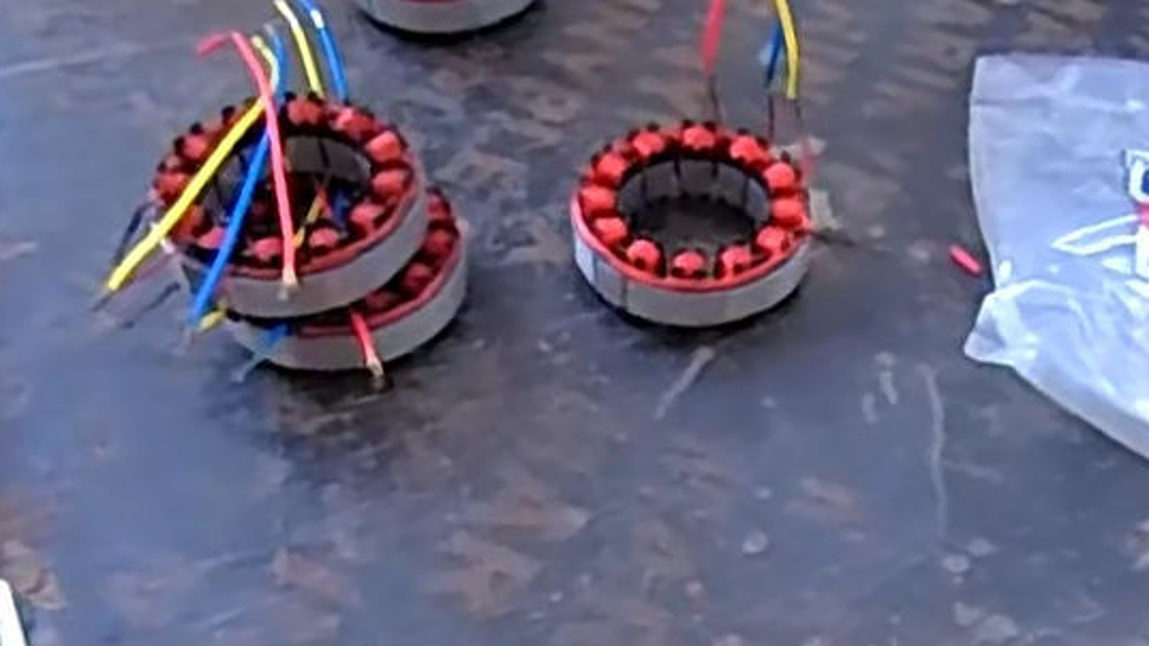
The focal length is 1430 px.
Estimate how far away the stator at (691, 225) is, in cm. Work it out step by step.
Edge pixels: (570, 225), (813, 225)
Real size ≈ 9.0 cm
Size in the image = 813 − 570 = 243 px
Distance = focal length × real size ÷ size in the image = 1430 × 9.0 ÷ 243 = 53.0 cm
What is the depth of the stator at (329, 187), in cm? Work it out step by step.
Edge pixels: (150, 208), (426, 208)
Real size ≈ 9.1 cm
Size in the image = 426 − 150 = 276 px
Distance = focal length × real size ÷ size in the image = 1430 × 9.1 ÷ 276 = 47.1 cm
